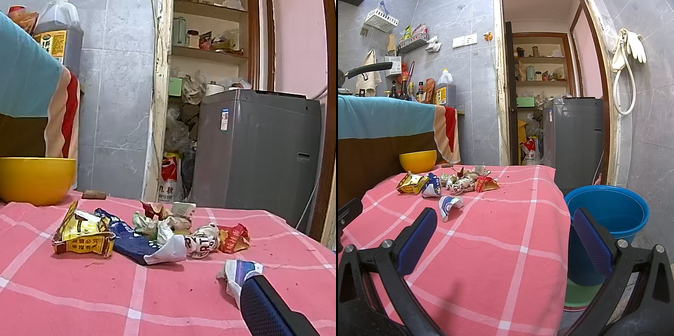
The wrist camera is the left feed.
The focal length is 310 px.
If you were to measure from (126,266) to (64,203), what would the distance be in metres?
0.211

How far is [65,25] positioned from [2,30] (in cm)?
48.3

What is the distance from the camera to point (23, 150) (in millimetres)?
510

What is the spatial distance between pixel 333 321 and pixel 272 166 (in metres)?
1.210

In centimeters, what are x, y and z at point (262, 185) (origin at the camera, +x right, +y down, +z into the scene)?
(42.9, 7.3, 136.8)

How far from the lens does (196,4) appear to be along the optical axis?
6.836ft

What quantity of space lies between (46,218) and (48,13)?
624 mm

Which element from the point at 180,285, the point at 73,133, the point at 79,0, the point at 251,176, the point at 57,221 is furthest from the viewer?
the point at 251,176

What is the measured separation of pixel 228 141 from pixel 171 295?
1186 millimetres

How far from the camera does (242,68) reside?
224.6cm

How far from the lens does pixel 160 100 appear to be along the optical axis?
915 mm

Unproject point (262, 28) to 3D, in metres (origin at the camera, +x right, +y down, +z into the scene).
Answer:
(0.743, -1.021, 2.086)

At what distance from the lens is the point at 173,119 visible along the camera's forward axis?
75.14 inches

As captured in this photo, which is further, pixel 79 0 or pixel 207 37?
pixel 207 37

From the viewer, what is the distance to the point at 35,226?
307 mm

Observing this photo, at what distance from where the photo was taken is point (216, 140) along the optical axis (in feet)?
4.861

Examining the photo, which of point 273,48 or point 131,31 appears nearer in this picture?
point 131,31

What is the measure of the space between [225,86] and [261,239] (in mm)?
1967

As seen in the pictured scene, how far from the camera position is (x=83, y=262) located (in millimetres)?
258

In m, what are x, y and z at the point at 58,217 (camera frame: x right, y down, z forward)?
(-0.135, 0.061, 0.365)

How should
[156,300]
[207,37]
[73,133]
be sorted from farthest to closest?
1. [207,37]
2. [73,133]
3. [156,300]

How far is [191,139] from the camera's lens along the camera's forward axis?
6.113ft

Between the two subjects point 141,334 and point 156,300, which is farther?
point 156,300
